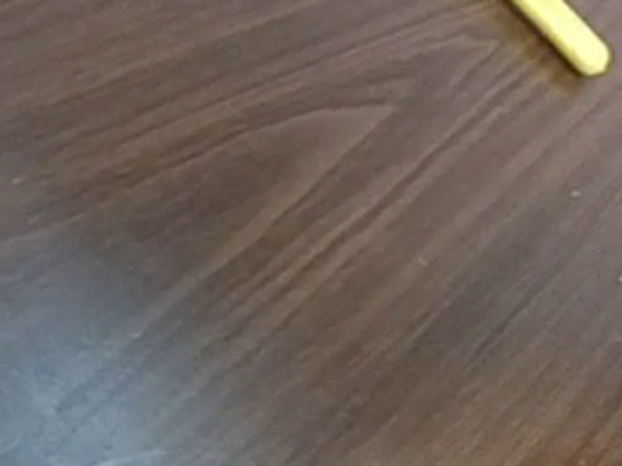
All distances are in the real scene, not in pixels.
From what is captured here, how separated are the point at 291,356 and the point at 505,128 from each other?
0.149 metres

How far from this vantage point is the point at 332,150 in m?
0.291

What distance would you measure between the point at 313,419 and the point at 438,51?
177mm

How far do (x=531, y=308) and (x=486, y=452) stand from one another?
6.3cm

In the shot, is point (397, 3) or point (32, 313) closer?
point (32, 313)

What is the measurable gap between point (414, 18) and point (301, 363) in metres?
0.174

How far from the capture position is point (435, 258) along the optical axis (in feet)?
0.936

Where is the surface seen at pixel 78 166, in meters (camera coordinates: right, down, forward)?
(-0.073, -0.020, 0.247)

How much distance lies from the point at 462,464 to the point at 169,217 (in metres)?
0.121

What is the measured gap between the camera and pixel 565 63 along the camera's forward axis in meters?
0.376

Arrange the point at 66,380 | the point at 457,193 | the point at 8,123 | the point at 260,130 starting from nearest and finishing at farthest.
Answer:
1. the point at 66,380
2. the point at 8,123
3. the point at 260,130
4. the point at 457,193

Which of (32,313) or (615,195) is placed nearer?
(32,313)

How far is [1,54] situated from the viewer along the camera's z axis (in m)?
0.255

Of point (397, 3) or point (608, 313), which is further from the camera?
point (397, 3)

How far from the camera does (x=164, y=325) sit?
23.4 cm

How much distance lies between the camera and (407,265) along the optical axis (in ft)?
0.916

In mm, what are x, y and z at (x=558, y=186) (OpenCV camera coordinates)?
(104, -19, 329)

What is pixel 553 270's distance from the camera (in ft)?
1.004

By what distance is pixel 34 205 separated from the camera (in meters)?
0.236

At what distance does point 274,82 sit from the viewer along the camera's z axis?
0.296 meters

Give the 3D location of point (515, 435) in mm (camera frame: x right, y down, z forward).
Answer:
(68, 69, 262)

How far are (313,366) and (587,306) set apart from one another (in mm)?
122

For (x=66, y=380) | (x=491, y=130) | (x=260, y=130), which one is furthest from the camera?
(x=491, y=130)
